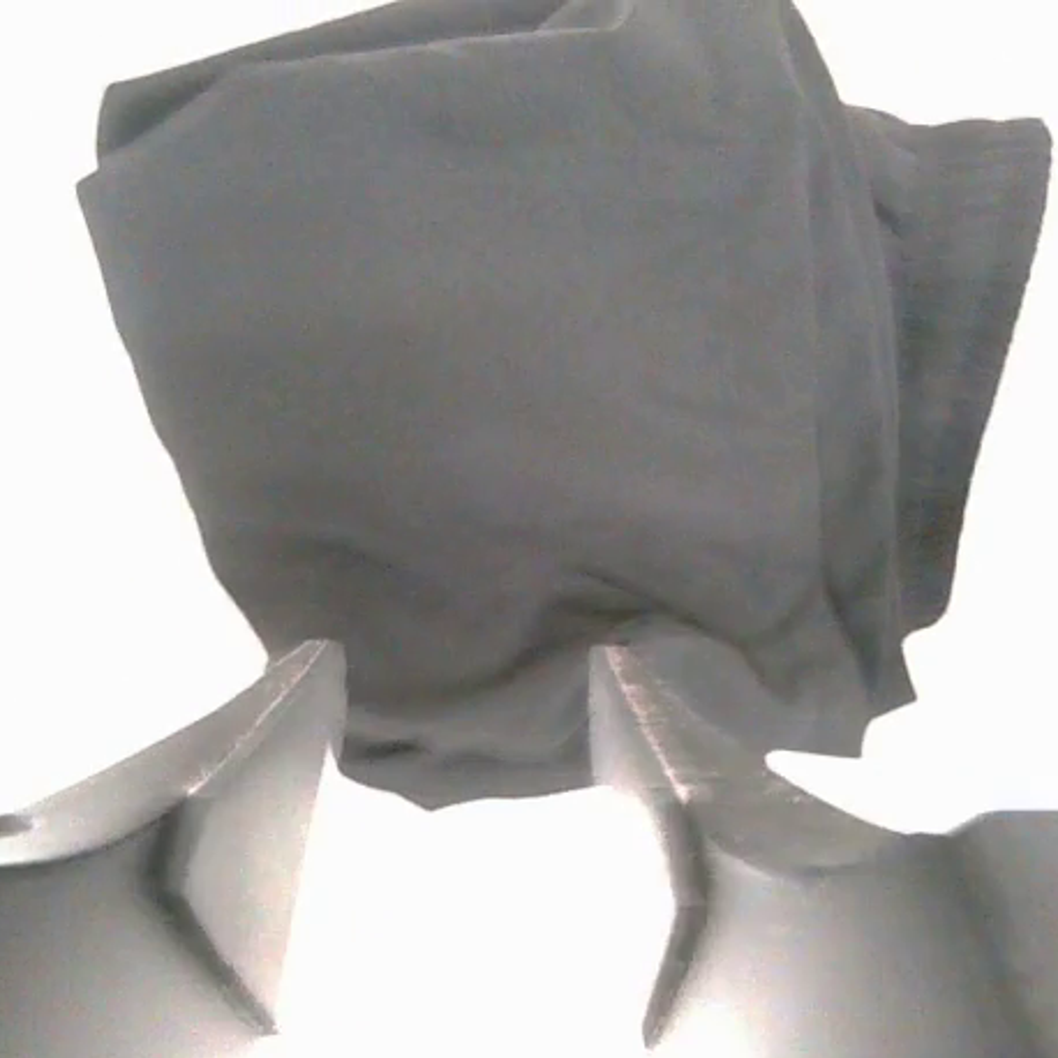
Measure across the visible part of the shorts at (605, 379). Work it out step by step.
Physical size ~ 25.4 cm
Edge pixels: (163, 439), (1012, 325)
Apparent size = sqrt((1012 - 163)**2 + (439 - 325)**2) = 857 px
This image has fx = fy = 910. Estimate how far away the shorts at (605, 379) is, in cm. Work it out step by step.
Depth = focal length * physical size / apparent size = 910 * 25.4 / 857 = 27.0 cm
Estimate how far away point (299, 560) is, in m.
0.28
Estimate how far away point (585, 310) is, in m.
0.25
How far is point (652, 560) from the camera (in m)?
0.28
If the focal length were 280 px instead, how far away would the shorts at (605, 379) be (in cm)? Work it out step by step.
Depth = focal length * physical size / apparent size = 280 * 25.4 / 857 = 8.3 cm
